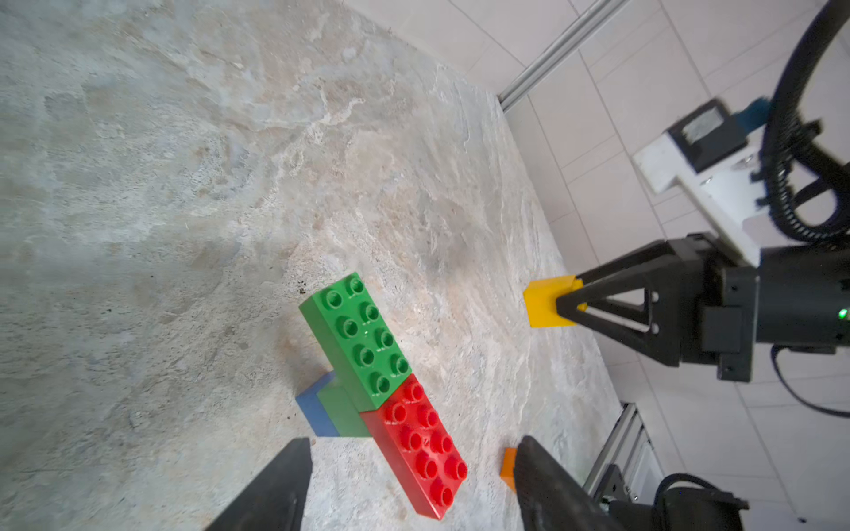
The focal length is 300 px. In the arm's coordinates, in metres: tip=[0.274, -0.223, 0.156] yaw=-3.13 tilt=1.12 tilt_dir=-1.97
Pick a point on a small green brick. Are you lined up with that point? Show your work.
Small green brick: pixel (341, 312)
Where the gripper would land if lowered vertically: (272, 450)
Gap right in the picture ≈ -0.008 m (as if seen from straight overhead; perspective puts the point's pixel right of the landing spot)
Gap up in the picture ≈ 0.056 m
Picture right, in the arm's axes = (cos(yaw), sin(yaw)) = (cos(-3.13), sin(-3.13)) = (-1.000, -0.012)
Picture up, in the arm's axes = (-sin(yaw), cos(yaw)) = (0.012, -1.000)
Move = gap right × picture right + gap up × picture up = -0.008 × (-1.000, -0.012) + 0.056 × (0.012, -1.000) = (0.009, -0.056) m
Target = tip + move = (0.274, -0.223) + (0.009, -0.056) = (0.283, -0.279) m
Distance to move = √(0.009² + (-0.056)²) = 0.057 m
Lined up (within 0.02 m)? 0.057 ≥ 0.02, so no
